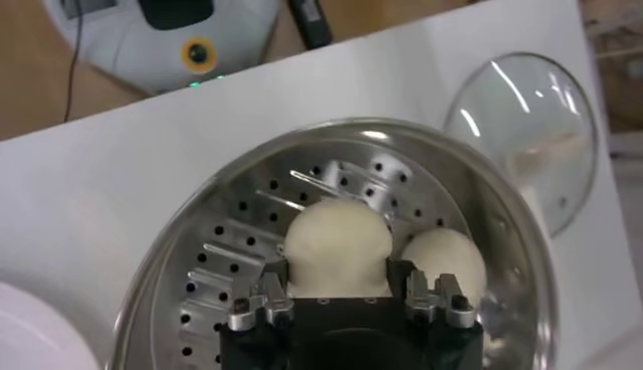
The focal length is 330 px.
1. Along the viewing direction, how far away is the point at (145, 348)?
Roughly 21.0 cm from the viewpoint.
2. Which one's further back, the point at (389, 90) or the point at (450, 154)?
I'd go with the point at (389, 90).
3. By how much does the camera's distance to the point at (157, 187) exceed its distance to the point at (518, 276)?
That's about 10.4 cm.
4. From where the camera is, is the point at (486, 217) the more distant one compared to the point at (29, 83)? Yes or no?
No
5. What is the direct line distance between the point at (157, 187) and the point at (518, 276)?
35.9 cm
